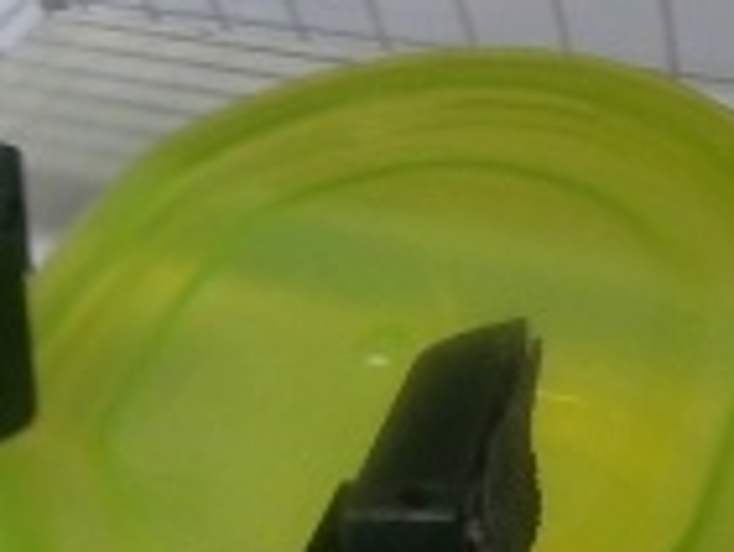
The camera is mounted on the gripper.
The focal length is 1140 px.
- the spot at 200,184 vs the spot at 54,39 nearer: spot at 200,184
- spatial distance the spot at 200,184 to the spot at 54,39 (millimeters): 187
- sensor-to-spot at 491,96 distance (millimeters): 159
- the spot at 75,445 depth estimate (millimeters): 149
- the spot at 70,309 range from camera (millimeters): 161
